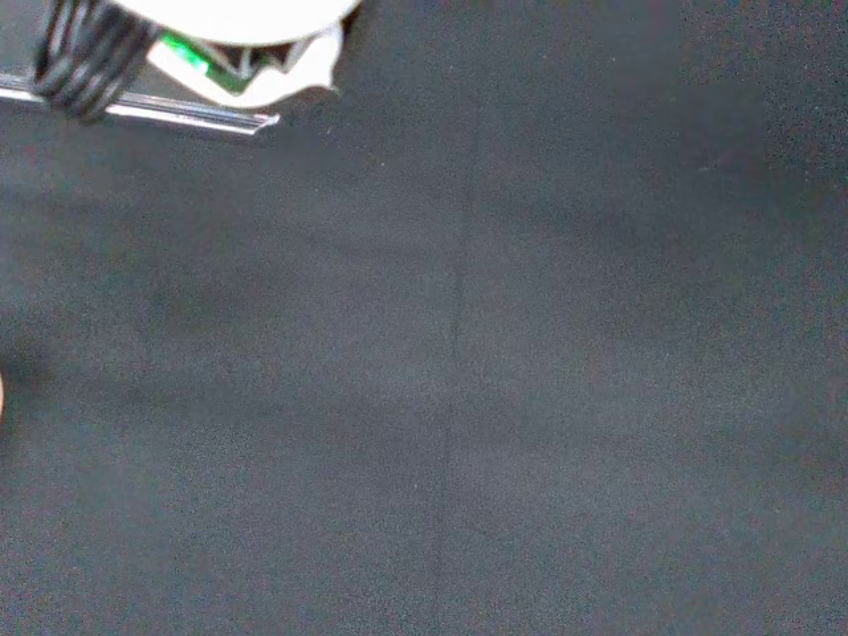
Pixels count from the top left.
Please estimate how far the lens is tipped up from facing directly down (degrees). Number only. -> 34
